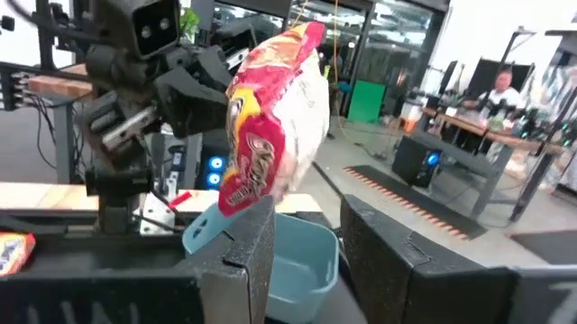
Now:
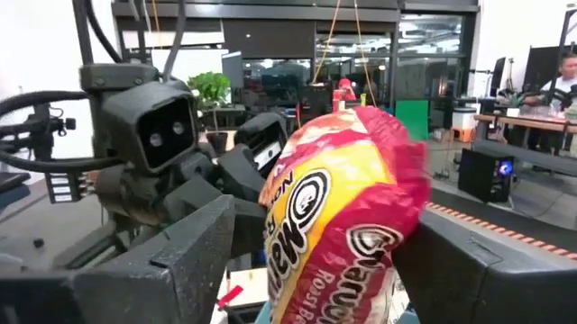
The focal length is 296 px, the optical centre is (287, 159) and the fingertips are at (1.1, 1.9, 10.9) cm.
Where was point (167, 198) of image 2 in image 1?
[155, 81]
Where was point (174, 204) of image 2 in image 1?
[161, 87]
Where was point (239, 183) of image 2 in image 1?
[211, 77]
